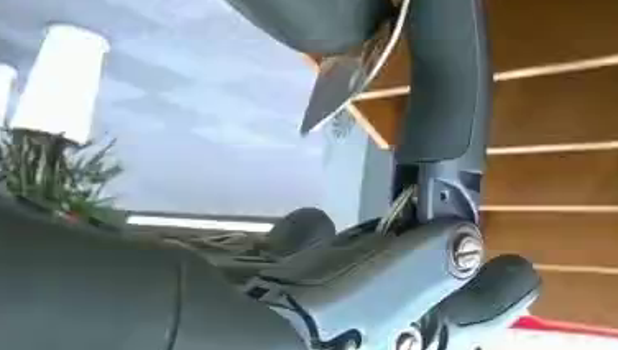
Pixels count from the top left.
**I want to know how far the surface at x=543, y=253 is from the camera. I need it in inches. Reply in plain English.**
Looking through the camera, the surface at x=543, y=253 is about 8.3 inches away.

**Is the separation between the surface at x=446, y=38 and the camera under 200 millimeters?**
Yes.

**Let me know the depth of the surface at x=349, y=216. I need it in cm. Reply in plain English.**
The z-distance from the camera to the surface at x=349, y=216 is 140.9 centimeters.

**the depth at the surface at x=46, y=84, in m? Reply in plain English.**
Measured from the camera, the surface at x=46, y=84 is 2.988 meters away.

